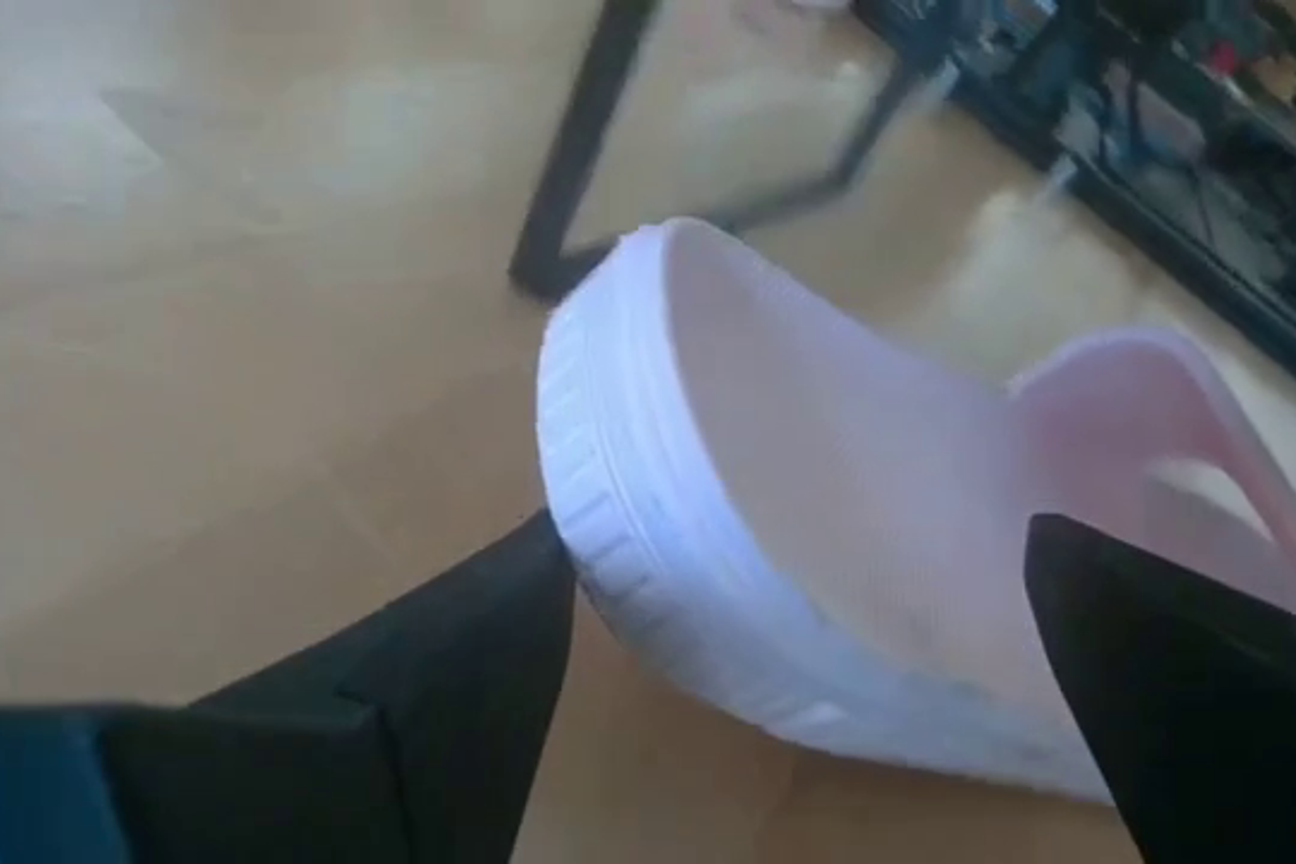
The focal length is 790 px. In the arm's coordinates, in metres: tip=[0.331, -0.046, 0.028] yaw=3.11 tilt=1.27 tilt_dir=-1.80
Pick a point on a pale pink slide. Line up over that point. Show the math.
Pale pink slide: pixel (692, 457)
Going straight down, the gripper lands at: (644, 694)
Error right in the picture ≈ -0.024 m, after correcting for the viewing angle (in raw pixels, the point is right of the landing spot)
Error up in the picture ≈ -0.005 m, after correcting for the viewing angle (in raw pixels, the point is above the landing spot)
Picture right, in the arm's axes = (cos(yaw), sin(yaw)) = (cos(3.11), sin(3.11)) = (-1.000, 0.032)
Picture up, in the arm's axes = (-sin(yaw), cos(yaw)) = (-0.032, -1.000)
Move = error right · picture right + error up · picture up = -0.024 · (-1.000, 0.032) + (-0.005) · (-0.032, -1.000) = (0.024, 0.004) m
Target = tip + move = (0.331, -0.046) + (0.024, 0.004) = (0.355, -0.042) m
Distance to move = √(0.024² + 0.004²) = 0.024 m
Lined up before the move (within 0.02 m)? 0.024 ≥ 0.02, so no
